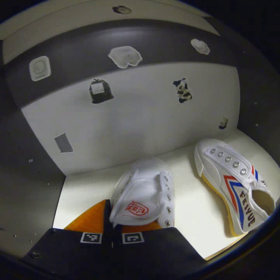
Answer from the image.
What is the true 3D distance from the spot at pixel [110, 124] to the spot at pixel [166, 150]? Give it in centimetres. 12.6 cm
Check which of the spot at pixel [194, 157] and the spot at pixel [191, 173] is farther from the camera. the spot at pixel [194, 157]
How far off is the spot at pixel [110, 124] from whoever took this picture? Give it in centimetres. 19.0 cm
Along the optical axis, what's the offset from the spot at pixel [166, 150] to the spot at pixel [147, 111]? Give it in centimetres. -5.8 cm
